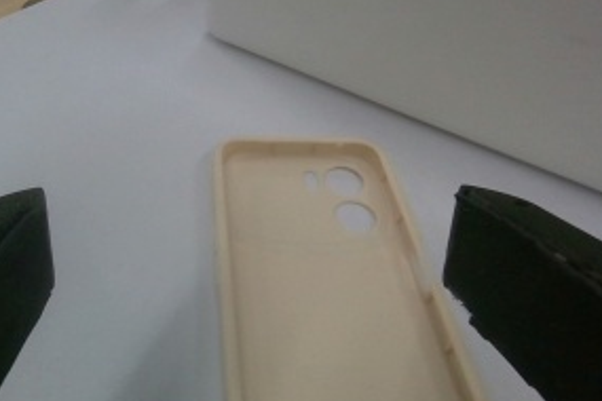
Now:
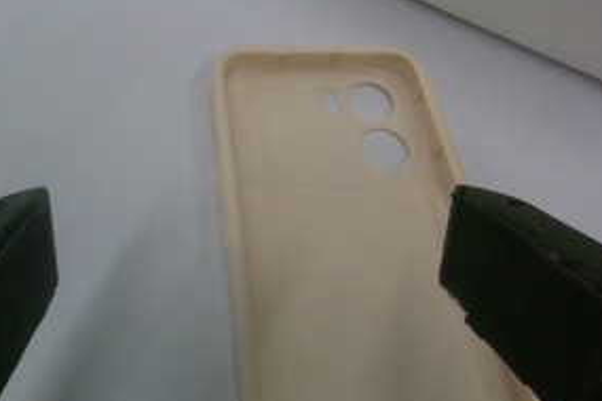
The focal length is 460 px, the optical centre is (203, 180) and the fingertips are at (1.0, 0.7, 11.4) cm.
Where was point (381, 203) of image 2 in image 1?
[352, 259]
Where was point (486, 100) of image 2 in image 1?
[443, 182]
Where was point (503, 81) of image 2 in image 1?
[458, 168]
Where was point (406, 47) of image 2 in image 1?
[372, 139]
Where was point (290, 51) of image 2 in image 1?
[277, 140]
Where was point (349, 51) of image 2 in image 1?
[325, 141]
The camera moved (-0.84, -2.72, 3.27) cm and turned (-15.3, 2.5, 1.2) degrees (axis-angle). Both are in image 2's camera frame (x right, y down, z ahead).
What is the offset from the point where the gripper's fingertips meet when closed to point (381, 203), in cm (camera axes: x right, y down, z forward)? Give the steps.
In image 1: (352, 259)
Lens distortion: small
Corrected for the turn = (352, 259) rotated by (15.3, -2.5, -1.2) degrees = (329, 132)
Disparity in y = 132 − 203 = -71 px
Pixels from centre = 132 − 180 = -48 px
Depth = (focal length × move down − pixels from centre × move ahead) / disparity = (460 × (-2.72) − (-48) × 3.27) / (-71) = (-1251.2 − (-156.96)) / (-71) = -1094.24 / (-71) = 15.4 cm
Right of the camera = (x − centre x) × depth / focal length = (381 − 203) × 15.4 / 460 = 6.0 cm
Down from the camera = (y − centre y) × depth / focal length = (203 − 180) × 15.4 / 460 = 0.8 cm
Offset = (right, down, depth) − fingertips = (6.0, 0.8, 15.4) − (1.0, 0.7, 11.4) = (5.0, 0.1, 4.0) cm
Would closing now pinch that exact spot? no
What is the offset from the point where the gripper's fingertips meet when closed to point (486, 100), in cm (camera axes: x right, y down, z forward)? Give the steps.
In image 1: (443, 182)
Lens distortion: small
Corrected for the turn = (443, 182) rotated by (15.3, -2.5, -1.2) degrees = (425, 53)
Disparity in x = 425 − 486 = -61 px
Pixels from centre = 425 − 203 = 222 px
Depth = (focal length × move right − pixels from centre × move ahead) / disparity = (460 × (-0.84) − 222 × 3.27) / (-61) = (-386.4 − 725.94) / (-61) = -1112.34 / (-61) = 18.2 cm
Right of the camera = (x − centre x) × depth / focal length = (486 − 203) × 18.2 / 460 = 11.2 cm
Down from the camera = (y − centre y) × depth / focal length = (100 − 180) × 18.2 / 460 = -3.2 cm
Offset = (right, down, depth) − fingertips = (11.2, -3.2, 18.2) − (1.0, 0.7, 11.4) = (10.2, -3.9, 6.8) cm
Would closing now pinch that exact spot? no
